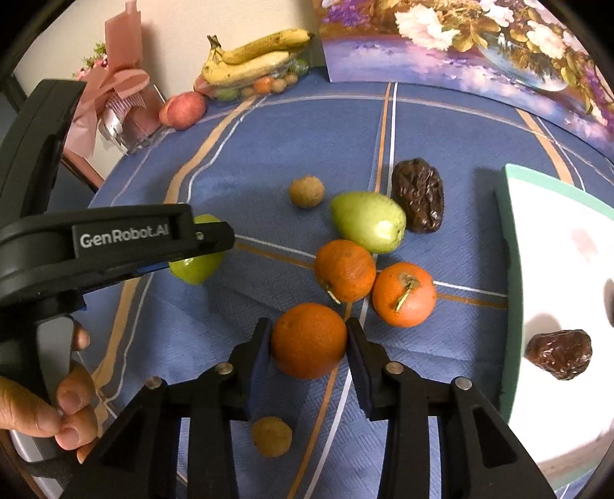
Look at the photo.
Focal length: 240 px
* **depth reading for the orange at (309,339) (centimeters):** 9.7
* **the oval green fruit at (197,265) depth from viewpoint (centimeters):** 13.6
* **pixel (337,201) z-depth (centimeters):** 14.5
